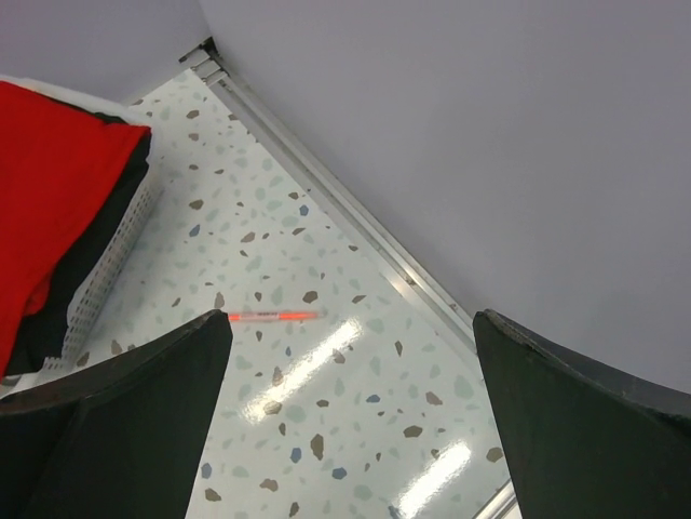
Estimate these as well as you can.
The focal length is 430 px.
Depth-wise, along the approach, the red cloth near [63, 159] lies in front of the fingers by 28 centimetres.
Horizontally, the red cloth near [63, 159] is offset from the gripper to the left.
